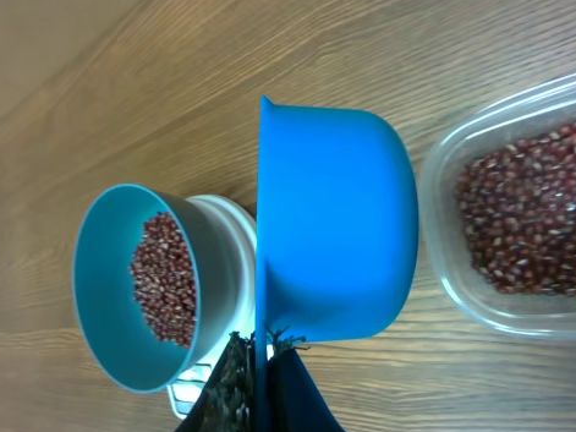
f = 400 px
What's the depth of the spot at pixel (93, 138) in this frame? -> 52.8 cm
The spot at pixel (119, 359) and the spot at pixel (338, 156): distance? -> 33.0 cm
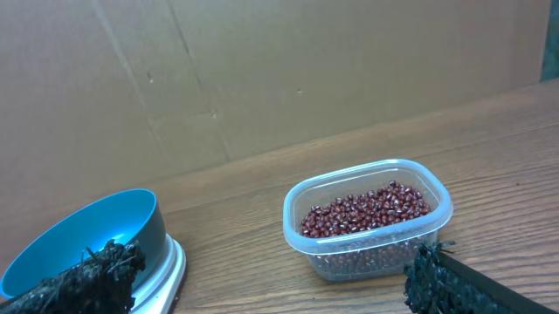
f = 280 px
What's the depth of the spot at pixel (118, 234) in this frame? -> 40.7 cm
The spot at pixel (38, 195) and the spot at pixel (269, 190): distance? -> 64.5 cm
